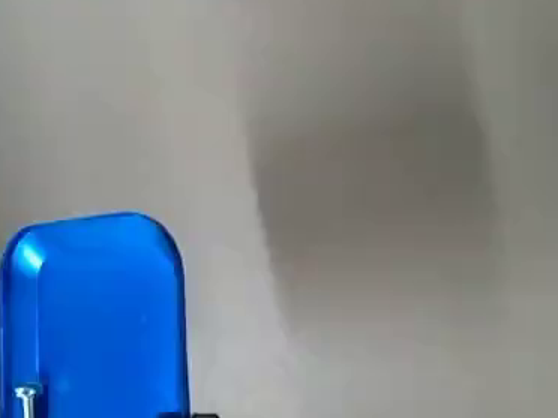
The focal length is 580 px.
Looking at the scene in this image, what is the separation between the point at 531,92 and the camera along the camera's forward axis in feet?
0.77

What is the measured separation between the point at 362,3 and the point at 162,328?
0.17 metres

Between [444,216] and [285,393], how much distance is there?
0.11 metres

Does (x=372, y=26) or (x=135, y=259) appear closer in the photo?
(x=135, y=259)

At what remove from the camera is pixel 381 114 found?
254 millimetres

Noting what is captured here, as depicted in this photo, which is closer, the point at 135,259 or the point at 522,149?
the point at 135,259

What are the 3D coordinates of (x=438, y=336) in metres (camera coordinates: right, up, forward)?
(0.068, -0.055, 0.253)

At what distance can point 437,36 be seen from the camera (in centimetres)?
24.4

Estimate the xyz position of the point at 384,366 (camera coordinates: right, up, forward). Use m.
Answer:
(0.047, -0.071, 0.262)

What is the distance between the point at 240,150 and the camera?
279 millimetres

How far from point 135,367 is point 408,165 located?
0.14 meters

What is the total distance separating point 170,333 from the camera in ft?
0.55

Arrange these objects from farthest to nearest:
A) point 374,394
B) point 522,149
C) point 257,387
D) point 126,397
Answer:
point 257,387, point 374,394, point 522,149, point 126,397

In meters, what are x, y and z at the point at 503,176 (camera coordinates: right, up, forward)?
(0.088, 0.013, 0.239)

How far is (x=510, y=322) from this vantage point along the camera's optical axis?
0.24 meters

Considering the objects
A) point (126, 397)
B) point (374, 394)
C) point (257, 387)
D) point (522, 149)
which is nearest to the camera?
point (126, 397)

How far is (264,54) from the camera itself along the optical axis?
0.889 ft

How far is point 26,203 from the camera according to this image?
0.33 meters

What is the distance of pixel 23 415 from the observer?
0.526 feet

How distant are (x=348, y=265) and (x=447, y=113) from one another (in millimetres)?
77

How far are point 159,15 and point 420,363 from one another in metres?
0.21

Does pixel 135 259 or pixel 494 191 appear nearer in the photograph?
pixel 135 259

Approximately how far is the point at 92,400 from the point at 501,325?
16.6 centimetres
